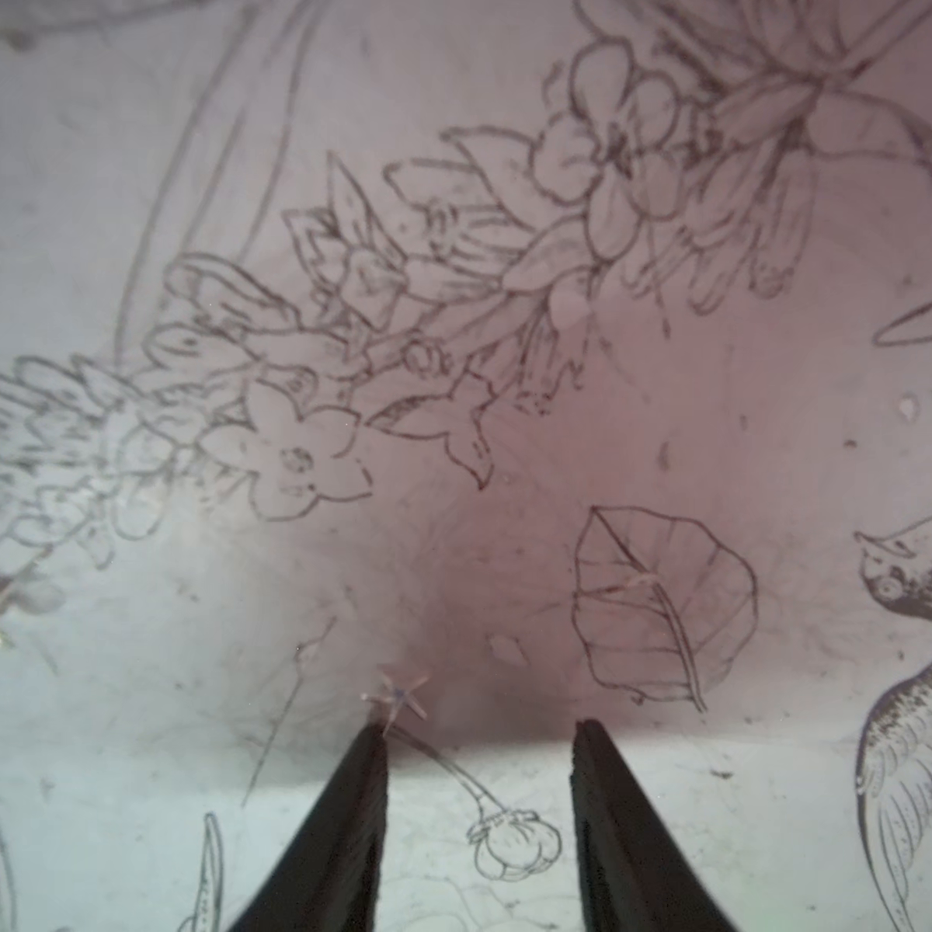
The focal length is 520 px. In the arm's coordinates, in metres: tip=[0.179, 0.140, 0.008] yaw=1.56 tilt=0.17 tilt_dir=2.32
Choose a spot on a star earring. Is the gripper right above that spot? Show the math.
Star earring: at (400, 696)
Where the gripper would land: (482, 734)
Gap right in the picture ~ -0.015 m
Gap up in the picture ~ 0.011 m
Picture right, in the arm's axes = (cos(yaw), sin(yaw)) = (cos(1.56), sin(1.56)) = (0.011, 1.000)
Picture up, in the arm's axes = (-sin(yaw), cos(yaw)) = (-1.000, 0.011)
Move = gap right * picture right + gap up * picture up = -0.015 * (0.011, 1.000) + 0.011 * (-1.000, 0.011) = (-0.011, -0.015) m
New position = tip + move = (0.179, 0.140) + (-0.011, -0.015) = (0.168, 0.125) m
Length of the move = sqrt((-0.011)**2 + (-0.015)**2) = 0.019 m
Lined up (within 0.02 m)? 0.019 < 0.02, so yes
